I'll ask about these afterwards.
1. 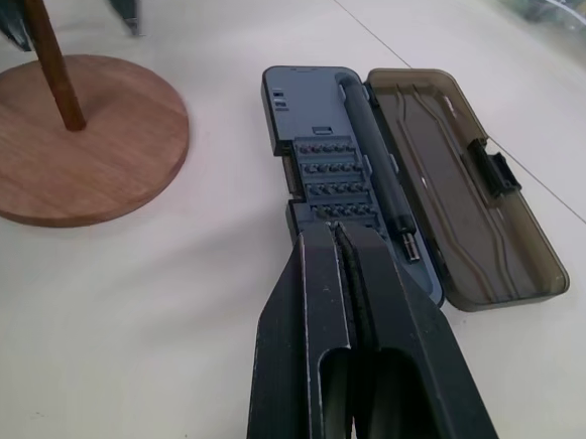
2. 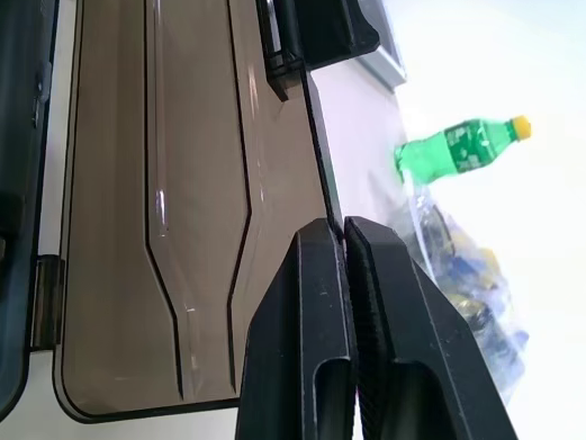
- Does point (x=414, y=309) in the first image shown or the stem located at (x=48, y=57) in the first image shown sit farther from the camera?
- I think the stem located at (x=48, y=57) in the first image shown.
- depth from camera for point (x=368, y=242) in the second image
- Estimated at 3 inches.
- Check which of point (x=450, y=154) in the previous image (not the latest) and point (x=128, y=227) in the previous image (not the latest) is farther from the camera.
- I'd go with point (x=450, y=154) in the previous image (not the latest).
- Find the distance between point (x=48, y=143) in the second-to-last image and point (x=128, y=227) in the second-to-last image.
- Best guess: 3 inches.
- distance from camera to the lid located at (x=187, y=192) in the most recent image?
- Around 6 inches.
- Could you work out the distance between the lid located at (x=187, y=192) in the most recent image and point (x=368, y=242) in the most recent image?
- My estimate is 3 inches.
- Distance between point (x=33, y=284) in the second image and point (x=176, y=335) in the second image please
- Best guess: 2 inches.
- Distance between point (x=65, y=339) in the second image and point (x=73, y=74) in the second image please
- Best guess: 4 inches.
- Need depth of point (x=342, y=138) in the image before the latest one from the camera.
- 11 inches, roughly.
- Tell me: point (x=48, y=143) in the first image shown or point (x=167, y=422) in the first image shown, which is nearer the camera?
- The nearer one is point (x=167, y=422) in the first image shown.
